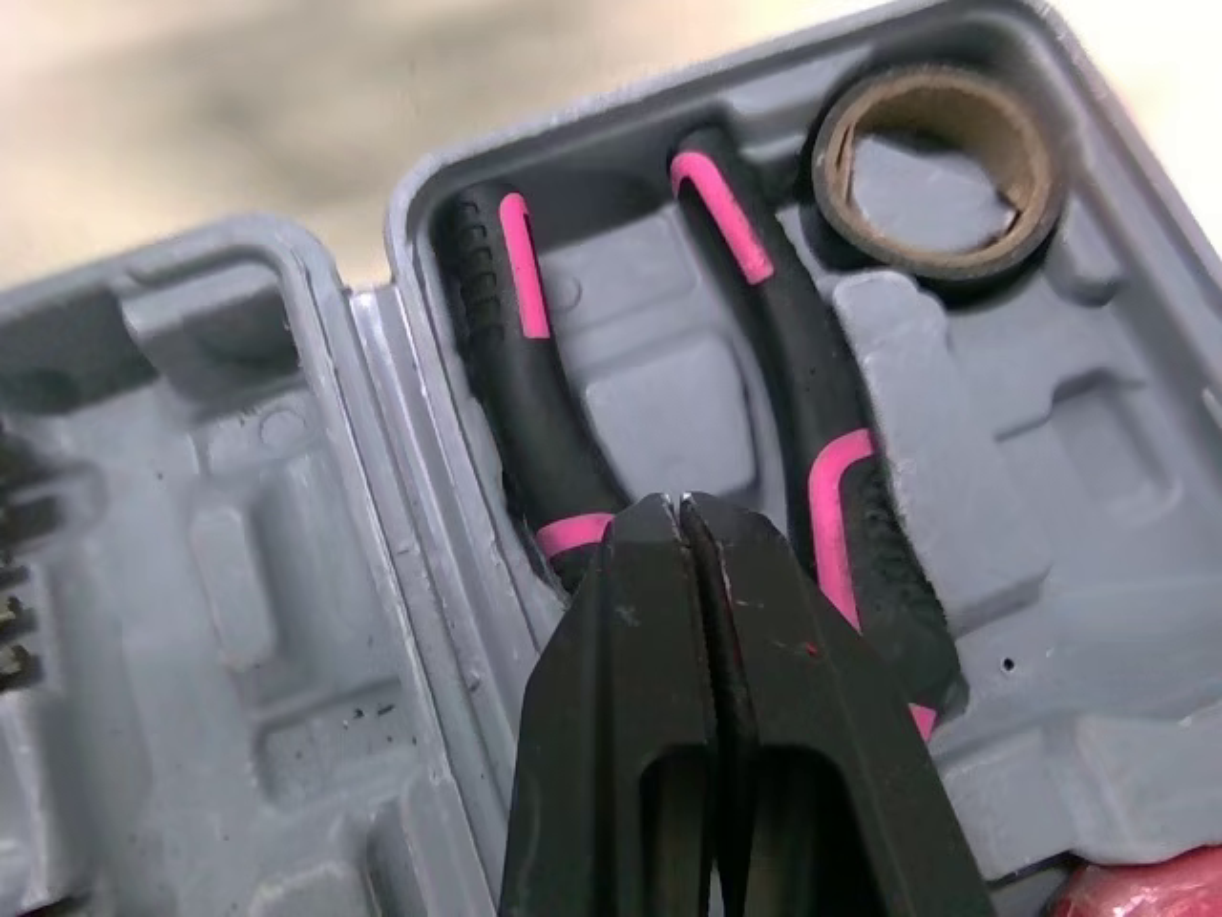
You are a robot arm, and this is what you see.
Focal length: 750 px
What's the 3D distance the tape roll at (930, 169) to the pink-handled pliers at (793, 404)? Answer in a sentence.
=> The 3D distance between the tape roll at (930, 169) and the pink-handled pliers at (793, 404) comes to 4.6 cm.
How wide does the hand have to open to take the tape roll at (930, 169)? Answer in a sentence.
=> The tape roll at (930, 169) measures 3.8 cm across.
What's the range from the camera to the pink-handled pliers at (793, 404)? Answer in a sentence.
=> The distance between the lens and the pink-handled pliers at (793, 404) is 11.0 cm.
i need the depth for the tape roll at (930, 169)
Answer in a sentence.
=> In camera coordinates, the tape roll at (930, 169) has a depth of 11.8 cm.
